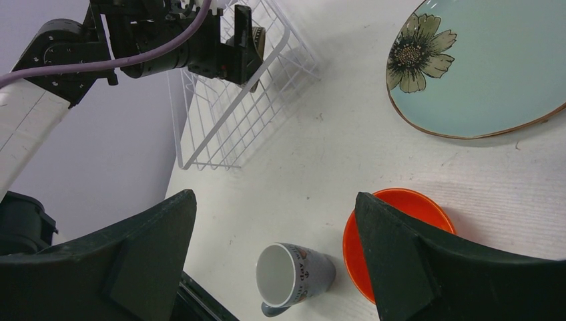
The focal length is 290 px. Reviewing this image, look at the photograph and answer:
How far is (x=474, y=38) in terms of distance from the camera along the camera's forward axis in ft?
1.019

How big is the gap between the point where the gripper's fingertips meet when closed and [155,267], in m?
0.067

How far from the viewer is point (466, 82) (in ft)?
1.003

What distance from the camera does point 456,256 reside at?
0.066 m

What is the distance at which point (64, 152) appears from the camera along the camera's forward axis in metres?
0.697

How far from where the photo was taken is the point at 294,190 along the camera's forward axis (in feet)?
1.510

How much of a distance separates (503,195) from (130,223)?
1.004 ft

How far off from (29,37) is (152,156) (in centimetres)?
38.2

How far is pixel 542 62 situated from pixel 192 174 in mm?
672

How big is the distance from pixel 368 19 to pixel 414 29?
10.2 cm

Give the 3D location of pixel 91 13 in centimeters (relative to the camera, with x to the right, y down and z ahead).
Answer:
(-18.6, -14.4, 28.2)

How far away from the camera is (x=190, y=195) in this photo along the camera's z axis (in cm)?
13.9

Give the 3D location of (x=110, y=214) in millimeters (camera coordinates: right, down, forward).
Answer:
(-458, 146, 773)

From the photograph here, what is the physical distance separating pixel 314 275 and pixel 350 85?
269 millimetres

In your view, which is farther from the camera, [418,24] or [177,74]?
[177,74]

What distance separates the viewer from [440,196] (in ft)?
0.994

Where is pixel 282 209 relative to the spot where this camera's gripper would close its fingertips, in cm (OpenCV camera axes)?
(0.6, 6.2, 32.1)

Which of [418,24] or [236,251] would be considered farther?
[236,251]

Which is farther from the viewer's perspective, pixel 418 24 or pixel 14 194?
pixel 14 194

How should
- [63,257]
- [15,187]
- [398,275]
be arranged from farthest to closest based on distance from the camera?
[15,187]
[398,275]
[63,257]

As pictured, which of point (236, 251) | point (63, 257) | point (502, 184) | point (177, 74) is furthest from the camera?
point (177, 74)

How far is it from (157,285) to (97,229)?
31.42 inches

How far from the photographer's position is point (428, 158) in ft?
1.058

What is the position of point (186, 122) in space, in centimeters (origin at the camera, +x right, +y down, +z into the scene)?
(-27.7, -10.9, 85.1)

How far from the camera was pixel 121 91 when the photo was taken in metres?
0.771

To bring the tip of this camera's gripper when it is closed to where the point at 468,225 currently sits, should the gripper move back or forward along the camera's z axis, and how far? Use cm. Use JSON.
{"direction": "forward", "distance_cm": 12.9}

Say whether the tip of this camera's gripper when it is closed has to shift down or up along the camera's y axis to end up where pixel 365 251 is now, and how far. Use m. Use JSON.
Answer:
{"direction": "down", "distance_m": 0.023}
